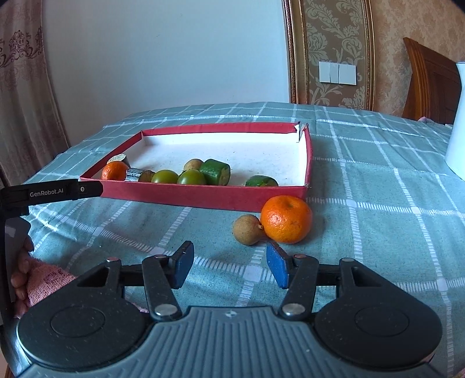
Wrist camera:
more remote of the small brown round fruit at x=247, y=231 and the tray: The tray.
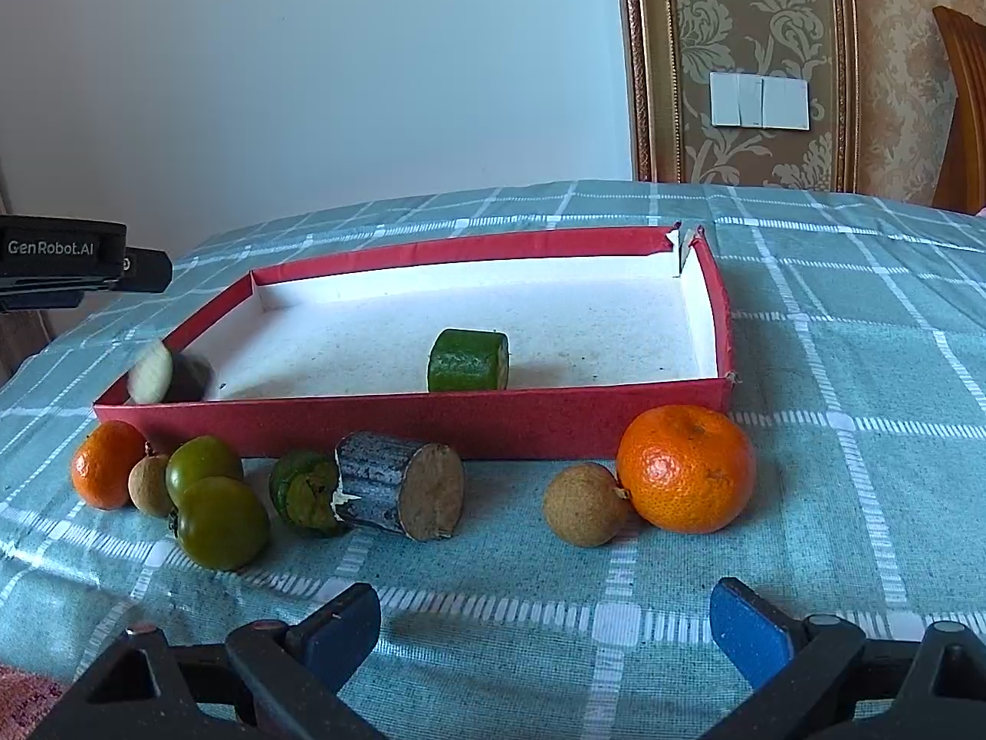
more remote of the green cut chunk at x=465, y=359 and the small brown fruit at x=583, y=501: The green cut chunk.
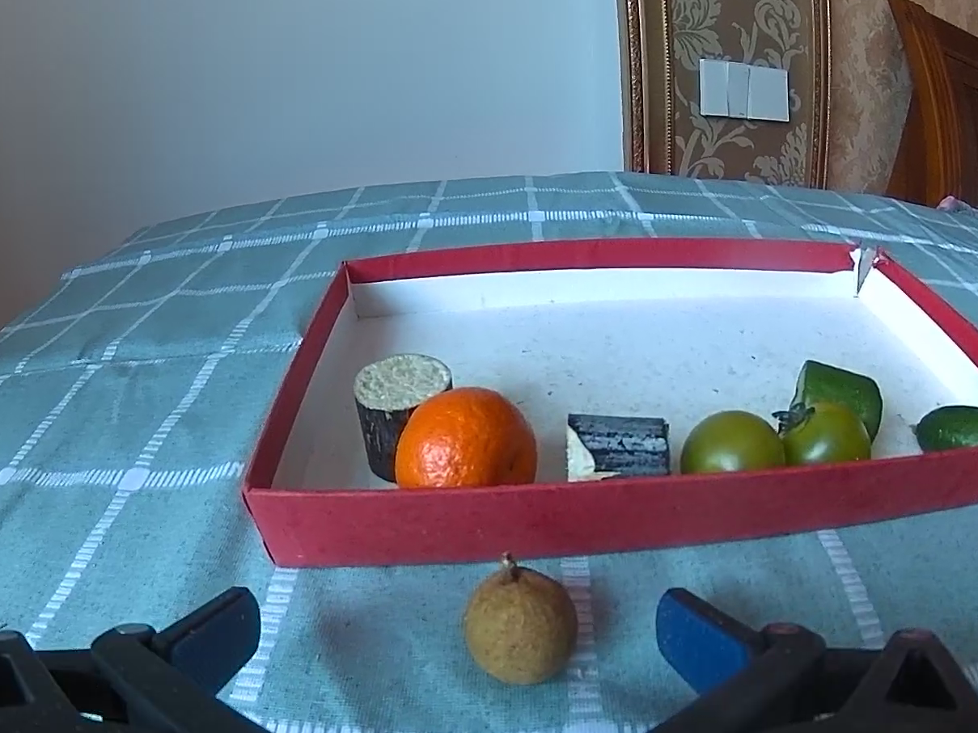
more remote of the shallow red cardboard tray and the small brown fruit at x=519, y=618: The shallow red cardboard tray.
